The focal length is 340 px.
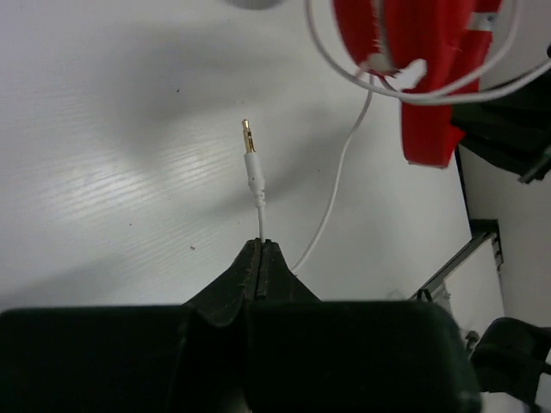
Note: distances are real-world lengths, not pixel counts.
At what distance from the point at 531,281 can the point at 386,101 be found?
1.666 ft

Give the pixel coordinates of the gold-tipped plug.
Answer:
[250, 157]

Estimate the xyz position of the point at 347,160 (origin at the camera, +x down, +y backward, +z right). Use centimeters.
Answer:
(-6.1, -44.3, 9.0)

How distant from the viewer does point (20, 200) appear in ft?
0.769

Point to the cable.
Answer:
(332,196)

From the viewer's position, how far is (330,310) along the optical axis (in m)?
0.034

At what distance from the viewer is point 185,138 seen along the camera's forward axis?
1.018 ft

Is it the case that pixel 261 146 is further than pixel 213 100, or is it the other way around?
pixel 261 146

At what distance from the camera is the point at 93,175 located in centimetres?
26.3

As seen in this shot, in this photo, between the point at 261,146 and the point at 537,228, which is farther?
the point at 537,228

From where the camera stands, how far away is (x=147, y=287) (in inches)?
11.19

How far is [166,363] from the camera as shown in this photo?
34mm

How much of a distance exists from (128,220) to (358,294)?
30.3 centimetres

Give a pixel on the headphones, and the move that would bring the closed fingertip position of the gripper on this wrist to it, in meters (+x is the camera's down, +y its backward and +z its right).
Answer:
(425, 79), offset (-0.077, -0.004, 0.074)

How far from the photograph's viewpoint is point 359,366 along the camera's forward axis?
0.031m

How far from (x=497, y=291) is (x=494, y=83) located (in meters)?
0.419

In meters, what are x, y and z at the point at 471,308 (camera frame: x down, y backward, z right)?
(0.188, -0.617, 0.356)

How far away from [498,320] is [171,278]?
1.355 ft

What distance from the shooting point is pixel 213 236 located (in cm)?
32.3

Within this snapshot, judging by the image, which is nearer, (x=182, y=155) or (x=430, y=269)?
(x=182, y=155)
